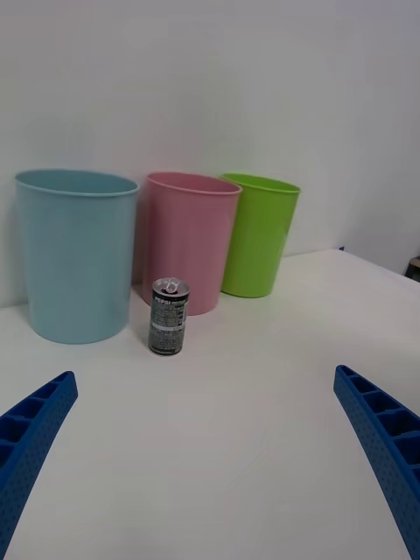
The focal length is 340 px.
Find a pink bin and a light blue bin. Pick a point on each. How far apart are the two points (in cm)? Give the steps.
Pink bin: pixel (190, 230), depth ≈ 54.0 cm
Light blue bin: pixel (78, 243), depth ≈ 43.1 cm
Difference in the image plane ≈ 13.9 cm
Depth difference = 54.0 - 43.1 = 10.9 cm
Straight-line distance = √(difference in the image plane² + depth difference²) = √(13.9² + 10.9²) = 17.7 cm
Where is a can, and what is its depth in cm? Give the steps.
Position in the image: (170, 302)
Edges: (166, 355), (171, 277)
Size in the image = √((171 - 166)² + (355 - 277)²) = 78 px
Actual size ≈ 11.3 cm
Depth = focal length × actual size / size in the image = 340 × 11.3 / 78 = 49.3 cm
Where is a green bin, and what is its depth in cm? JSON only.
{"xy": [264, 214], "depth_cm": 62.2}
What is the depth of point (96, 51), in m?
0.489
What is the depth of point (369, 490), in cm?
33.5
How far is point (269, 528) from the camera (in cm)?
29.0
